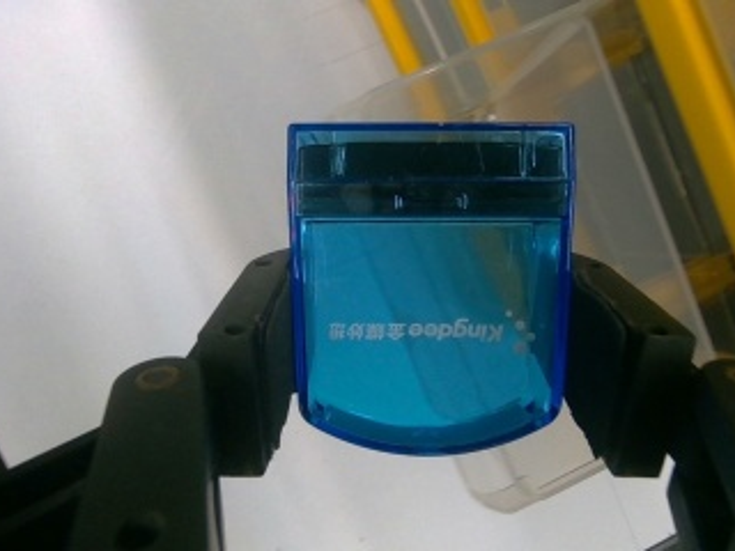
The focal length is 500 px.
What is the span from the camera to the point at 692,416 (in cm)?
7.1

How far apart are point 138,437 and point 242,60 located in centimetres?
30.0

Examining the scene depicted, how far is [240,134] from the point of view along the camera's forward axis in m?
0.315

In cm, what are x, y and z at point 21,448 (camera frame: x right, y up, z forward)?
(-21.0, -10.6, 30.9)

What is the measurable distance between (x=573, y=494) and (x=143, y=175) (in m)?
0.360

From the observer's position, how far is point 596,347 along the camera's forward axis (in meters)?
0.084

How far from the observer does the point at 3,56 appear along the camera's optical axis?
11.69 inches

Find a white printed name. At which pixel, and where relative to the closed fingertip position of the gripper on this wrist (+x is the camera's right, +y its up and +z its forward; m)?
(462, 331), offset (0.004, -0.003, -0.025)

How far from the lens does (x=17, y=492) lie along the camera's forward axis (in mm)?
62

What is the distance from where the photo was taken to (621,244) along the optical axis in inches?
7.31

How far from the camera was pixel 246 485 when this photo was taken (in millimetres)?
326

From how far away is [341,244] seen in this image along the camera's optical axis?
8.6 centimetres

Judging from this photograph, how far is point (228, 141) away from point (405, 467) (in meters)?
0.243

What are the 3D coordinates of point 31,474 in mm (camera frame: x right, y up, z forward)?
(-42, -25, 63)

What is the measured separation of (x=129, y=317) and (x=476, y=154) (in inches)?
11.30

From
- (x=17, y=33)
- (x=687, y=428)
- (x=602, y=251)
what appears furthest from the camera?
(x=17, y=33)

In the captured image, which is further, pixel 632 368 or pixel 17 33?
pixel 17 33

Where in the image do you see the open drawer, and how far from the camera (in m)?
[609, 200], 0.182 m

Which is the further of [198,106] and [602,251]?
[198,106]
